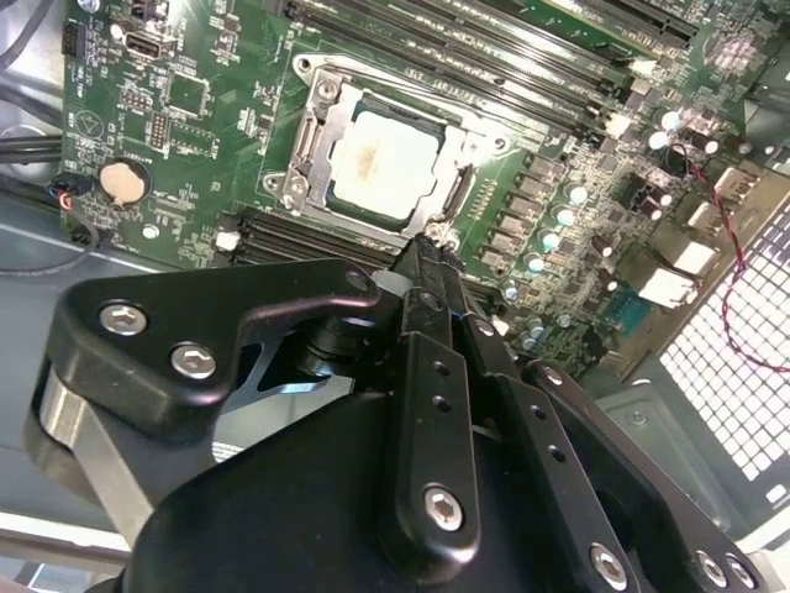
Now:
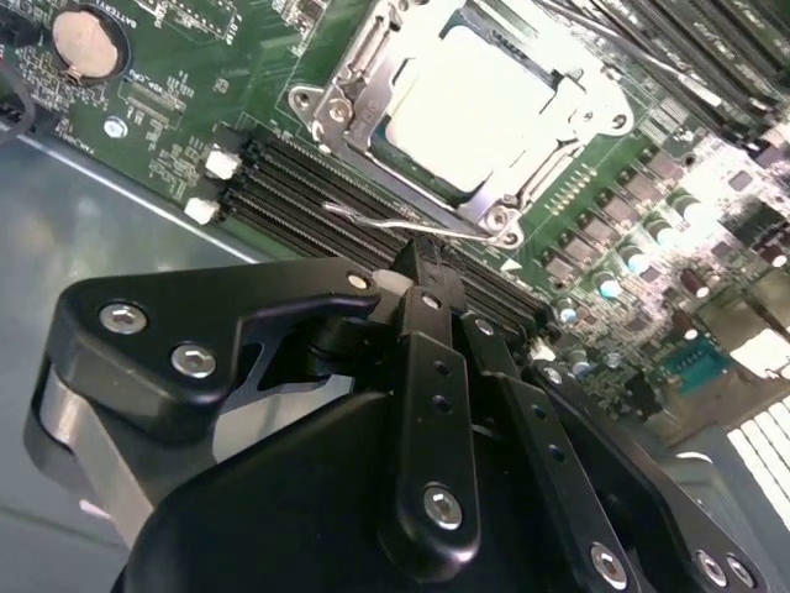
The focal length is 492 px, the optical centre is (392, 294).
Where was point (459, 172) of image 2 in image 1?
[394, 206]
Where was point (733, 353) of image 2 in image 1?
[641, 294]
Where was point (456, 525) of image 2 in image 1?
on the gripper
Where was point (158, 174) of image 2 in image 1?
[186, 256]
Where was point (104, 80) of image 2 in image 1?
[138, 202]
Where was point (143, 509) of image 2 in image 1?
on the gripper
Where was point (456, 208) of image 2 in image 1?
[400, 232]
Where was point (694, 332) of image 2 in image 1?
[614, 284]
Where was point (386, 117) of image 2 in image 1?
[332, 182]
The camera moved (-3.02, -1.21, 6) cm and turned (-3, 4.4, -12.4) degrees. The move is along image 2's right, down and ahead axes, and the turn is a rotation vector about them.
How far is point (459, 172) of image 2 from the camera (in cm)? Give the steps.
Match in image 1: (394, 206)
Lens distortion: small
Corrected for the turn = (394, 206) rotated by (3, -4.4, 12.4) degrees = (378, 178)
Parallax in x = 378 − 459 = -81 px
Pixels from centre = 378 − 392 = -14 px
Depth = (focal length × move right − pixels from centre × move ahead) ÷ parallax = (492 × (-3.02) − (-14) × 6) ÷ (-81) = (-1485.84 − (-84)) ÷ (-81) = -1401.84 ÷ (-81) = 17.3 cm
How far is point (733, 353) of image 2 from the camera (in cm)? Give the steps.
Match in image 1: (641, 294)
Lens distortion: small
Corrected for the turn = (641, 294) rotated by (3, -4.4, 12.4) degrees = (592, 316)
Parallax in x = 592 − 733 = -141 px
Pixels from centre = 592 − 392 = 200 px
Depth = (focal length × move right − pixels from centre × move ahead) ÷ parallax = (492 × (-3.02) − 200 × 6) ÷ (-141) = (-1485.84 − 1200) ÷ (-141) = -2685.84 ÷ (-141) = 19.0 cm
